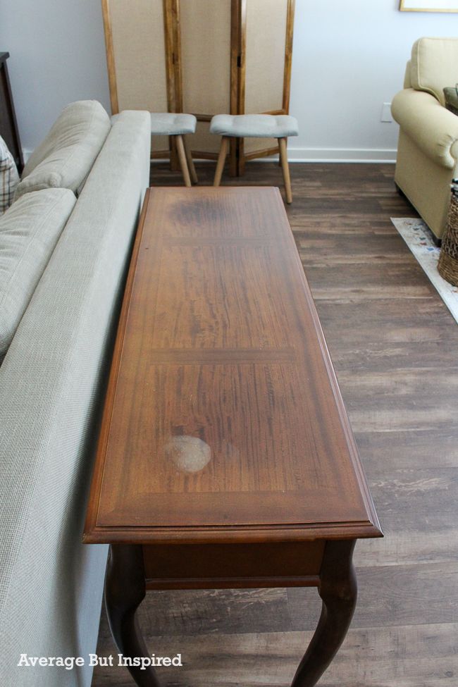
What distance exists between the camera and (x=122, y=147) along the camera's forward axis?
1752 millimetres

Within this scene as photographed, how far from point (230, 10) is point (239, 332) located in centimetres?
288

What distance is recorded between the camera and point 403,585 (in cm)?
145

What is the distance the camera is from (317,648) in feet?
3.42

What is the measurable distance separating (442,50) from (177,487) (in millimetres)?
3173

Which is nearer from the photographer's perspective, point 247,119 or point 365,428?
point 365,428

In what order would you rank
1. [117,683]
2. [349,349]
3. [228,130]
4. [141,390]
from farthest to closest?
[228,130] > [349,349] > [117,683] > [141,390]

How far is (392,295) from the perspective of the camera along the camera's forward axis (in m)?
2.62

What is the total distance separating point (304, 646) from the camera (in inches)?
52.2

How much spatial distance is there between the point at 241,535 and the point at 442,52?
320 centimetres

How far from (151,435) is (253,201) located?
0.99 meters

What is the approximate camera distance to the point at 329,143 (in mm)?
4055

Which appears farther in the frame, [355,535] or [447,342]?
[447,342]

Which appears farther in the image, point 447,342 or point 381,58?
point 381,58

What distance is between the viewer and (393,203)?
3.50m

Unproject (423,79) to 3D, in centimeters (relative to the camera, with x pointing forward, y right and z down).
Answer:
(321, 106, -144)

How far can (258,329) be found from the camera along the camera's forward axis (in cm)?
117

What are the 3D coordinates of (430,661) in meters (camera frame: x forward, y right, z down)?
(1.30, 0.45, 0.70)

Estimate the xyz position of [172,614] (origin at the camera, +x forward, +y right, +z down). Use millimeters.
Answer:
(1385, -133, 637)

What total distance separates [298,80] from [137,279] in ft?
9.85

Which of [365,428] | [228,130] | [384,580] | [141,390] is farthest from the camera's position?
[228,130]

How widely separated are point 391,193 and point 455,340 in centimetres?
161

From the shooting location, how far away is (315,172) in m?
3.92
